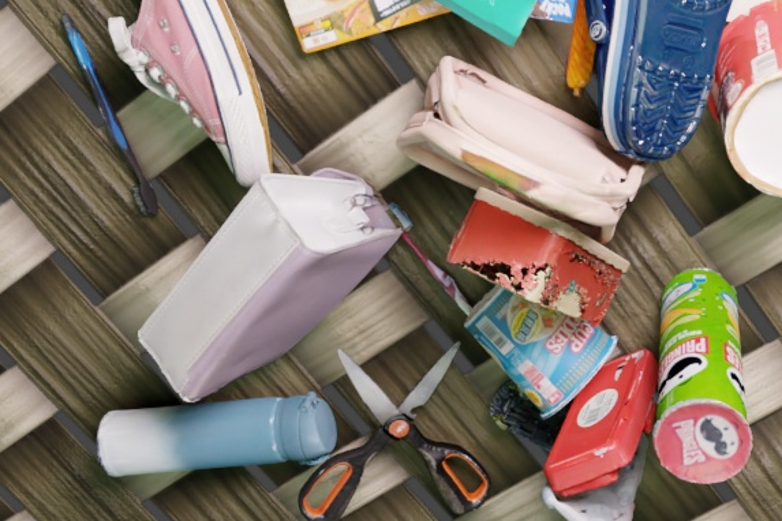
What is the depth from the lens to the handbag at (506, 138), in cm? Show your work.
Edge pixels: (425, 95), (633, 198)
Actual span across the line of sight ≈ 17.6 cm
Span in the image = √((633 − 425)² + (198 − 95)²) = 232 px
Focal length ≈ 1250 px
Distance = focal length × actual span ÷ span in the image = 1250 × 17.6 ÷ 232 = 94.8 cm
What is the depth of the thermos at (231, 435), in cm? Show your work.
Edge pixels: (96, 443), (336, 426)
Actual span across the line of sight ≈ 22.8 cm
Span in the image = √((336 − 96)² + (443 − 426)²) = 241 px
Distance = focal length × actual span ÷ span in the image = 1250 × 22.8 ÷ 241 = 118.3 cm
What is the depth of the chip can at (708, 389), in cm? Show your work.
Edge pixels: (686, 269), (708, 483)
Actual span across the line of sight ≈ 17.3 cm
Span in the image = √((708 − 686)² + (483 − 269)²) = 215 px
Distance = focal length × actual span ÷ span in the image = 1250 × 17.3 ÷ 215 = 100.6 cm
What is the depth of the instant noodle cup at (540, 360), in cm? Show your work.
Edge pixels: (490, 290), (587, 383)
Actual span across the line of sight ≈ 11.8 cm
Span in the image = √((587 − 490)² + (383 − 290)²) = 134 px
Distance = focal length × actual span ÷ span in the image = 1250 × 11.8 ÷ 134 = 110.1 cm
